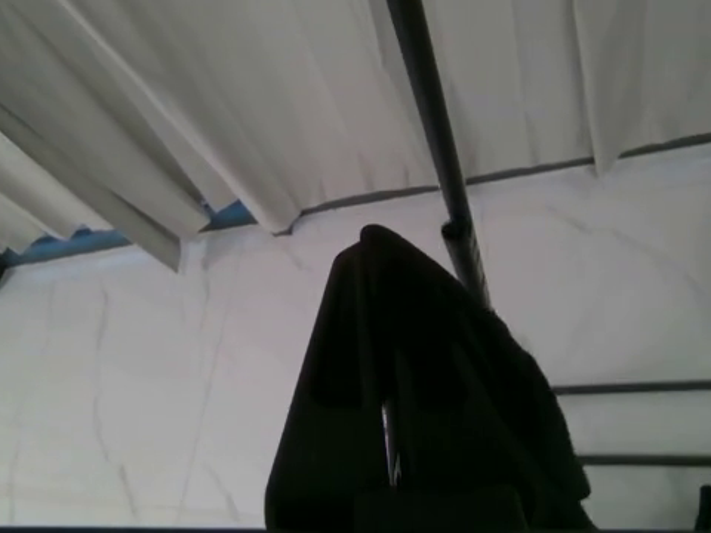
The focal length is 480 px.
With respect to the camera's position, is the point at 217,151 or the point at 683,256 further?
the point at 217,151

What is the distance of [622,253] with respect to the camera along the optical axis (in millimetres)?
1182

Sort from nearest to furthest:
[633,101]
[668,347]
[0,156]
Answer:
1. [668,347]
2. [633,101]
3. [0,156]

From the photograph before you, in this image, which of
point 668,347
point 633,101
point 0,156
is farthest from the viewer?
point 0,156

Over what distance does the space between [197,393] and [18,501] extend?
668mm

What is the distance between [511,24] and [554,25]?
0.090 metres

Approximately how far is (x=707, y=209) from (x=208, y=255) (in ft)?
4.681

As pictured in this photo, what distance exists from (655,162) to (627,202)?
0.139 meters

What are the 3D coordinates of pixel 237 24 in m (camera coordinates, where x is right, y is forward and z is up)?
(-0.269, 1.075, 0.550)

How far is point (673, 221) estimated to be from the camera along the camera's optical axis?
1182 mm

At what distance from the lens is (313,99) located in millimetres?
1262

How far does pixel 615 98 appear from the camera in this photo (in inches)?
45.82

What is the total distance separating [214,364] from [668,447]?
112.8 centimetres

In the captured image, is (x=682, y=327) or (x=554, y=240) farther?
(x=554, y=240)

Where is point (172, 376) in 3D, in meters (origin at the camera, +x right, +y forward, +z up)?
(-0.563, 1.443, -0.339)

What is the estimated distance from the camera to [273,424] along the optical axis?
1254 millimetres

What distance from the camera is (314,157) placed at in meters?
1.440

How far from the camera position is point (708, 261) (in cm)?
110.9

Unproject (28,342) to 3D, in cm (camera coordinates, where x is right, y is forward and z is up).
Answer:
(-124.1, 174.3, -29.0)

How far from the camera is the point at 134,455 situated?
135.0 centimetres

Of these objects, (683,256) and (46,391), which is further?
(46,391)

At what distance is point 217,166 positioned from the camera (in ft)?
4.308

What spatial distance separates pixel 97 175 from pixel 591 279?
54.16 inches
